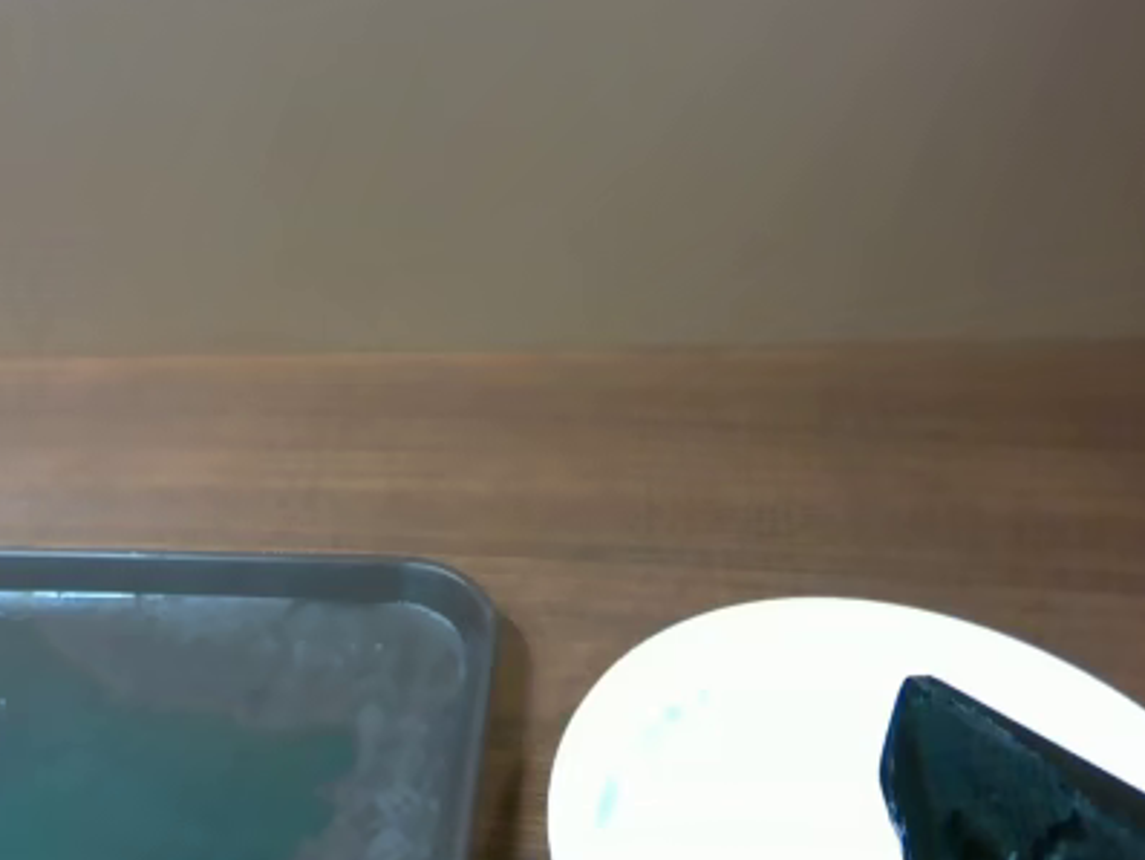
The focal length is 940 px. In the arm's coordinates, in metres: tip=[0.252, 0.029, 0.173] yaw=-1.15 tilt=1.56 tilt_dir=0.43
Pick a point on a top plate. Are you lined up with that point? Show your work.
Top plate: at (823, 743)
Spot straight below the gripper: below the image
Offset right in the image ~ 0.112 m
Offset up in the image ~ 0.158 m
Image right, in the arm's axes = (cos(yaw), sin(yaw)) = (cos(-1.15), sin(-1.15)) = (0.408, -0.913)
Image up, in the arm's axes = (-sin(yaw), cos(yaw)) = (0.913, 0.408)
Move = offset right * image right + offset up * image up = 0.112 * (0.408, -0.913) + 0.158 * (0.913, 0.408) = (0.190, -0.038) m
Target = tip + move = (0.252, 0.029) + (0.190, -0.038) = (0.442, -0.009) m
Length of the move = sqrt(0.190**2 + (-0.038)**2) = 0.194 m
Lined up (within 0.02 m)? 0.194 >= 0.02, so no
